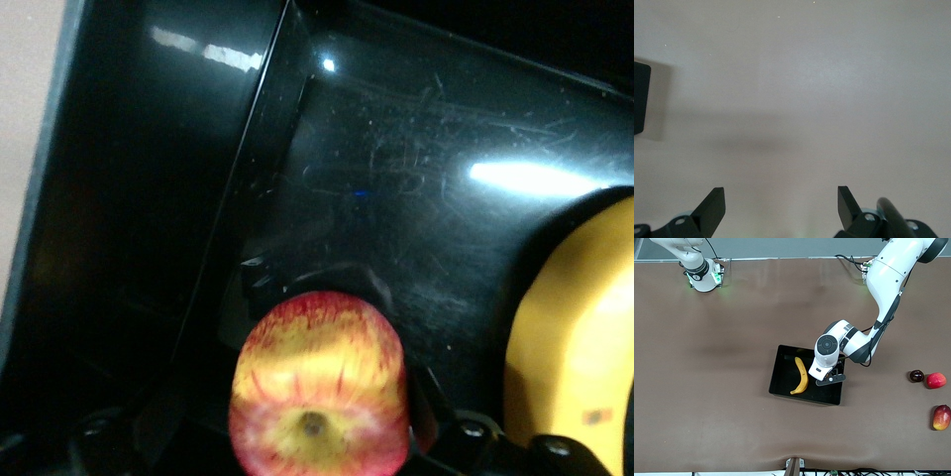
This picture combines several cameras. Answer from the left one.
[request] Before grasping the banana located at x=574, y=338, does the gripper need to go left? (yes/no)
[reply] No.
